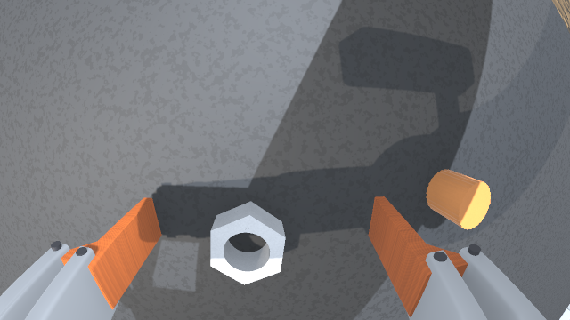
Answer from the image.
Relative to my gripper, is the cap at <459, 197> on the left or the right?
From what I can see, right.
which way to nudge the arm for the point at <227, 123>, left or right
Left.
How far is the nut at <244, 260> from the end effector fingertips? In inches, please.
Close to 0.9 inches.
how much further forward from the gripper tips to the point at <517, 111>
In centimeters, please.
3.2 centimeters.
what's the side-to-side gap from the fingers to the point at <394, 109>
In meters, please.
Around 0.066 meters to the right.
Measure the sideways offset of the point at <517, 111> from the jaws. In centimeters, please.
Just about 18.4 centimeters to the right.
